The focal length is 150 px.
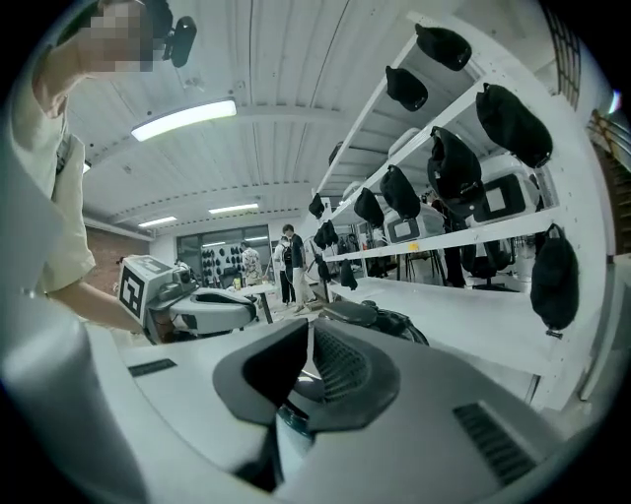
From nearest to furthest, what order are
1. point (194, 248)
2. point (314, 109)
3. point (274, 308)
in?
point (314, 109), point (274, 308), point (194, 248)

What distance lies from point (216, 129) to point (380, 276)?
136.42 inches

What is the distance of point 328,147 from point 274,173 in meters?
1.246

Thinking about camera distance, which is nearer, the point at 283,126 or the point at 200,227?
the point at 283,126

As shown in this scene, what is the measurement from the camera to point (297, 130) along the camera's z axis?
6.168ft

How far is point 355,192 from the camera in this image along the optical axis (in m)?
1.012

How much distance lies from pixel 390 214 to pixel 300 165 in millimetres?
2456

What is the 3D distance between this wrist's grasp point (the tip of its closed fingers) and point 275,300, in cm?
437.1

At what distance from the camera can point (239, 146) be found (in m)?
1.936

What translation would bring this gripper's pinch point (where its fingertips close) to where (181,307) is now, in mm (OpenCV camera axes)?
(-144, 17, 26)

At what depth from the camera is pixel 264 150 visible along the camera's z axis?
2161 millimetres

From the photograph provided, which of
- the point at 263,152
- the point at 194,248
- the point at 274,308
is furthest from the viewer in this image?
the point at 194,248

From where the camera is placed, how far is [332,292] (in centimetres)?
190.7

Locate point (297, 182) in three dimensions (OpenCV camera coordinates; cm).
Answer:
(-36.4, -158.8, 346.8)

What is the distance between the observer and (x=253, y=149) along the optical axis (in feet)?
6.851

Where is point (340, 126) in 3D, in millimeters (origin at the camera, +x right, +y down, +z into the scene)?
(415, -1762, 1800)

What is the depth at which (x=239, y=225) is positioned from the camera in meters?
4.489

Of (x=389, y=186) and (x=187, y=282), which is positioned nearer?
(x=187, y=282)

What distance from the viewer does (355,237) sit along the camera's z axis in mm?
2737

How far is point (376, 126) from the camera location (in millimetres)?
834

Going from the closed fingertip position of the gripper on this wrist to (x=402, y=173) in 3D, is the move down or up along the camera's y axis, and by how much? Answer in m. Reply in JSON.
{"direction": "up", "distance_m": 0.385}

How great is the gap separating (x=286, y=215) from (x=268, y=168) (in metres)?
2.228

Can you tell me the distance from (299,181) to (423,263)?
3.484 metres

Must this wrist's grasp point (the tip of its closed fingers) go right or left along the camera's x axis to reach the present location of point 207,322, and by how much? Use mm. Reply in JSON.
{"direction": "left", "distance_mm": 108}

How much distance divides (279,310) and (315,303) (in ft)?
2.772

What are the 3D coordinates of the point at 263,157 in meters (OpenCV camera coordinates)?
(-0.863, -1.598, 2.362)

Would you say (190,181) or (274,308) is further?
(274,308)
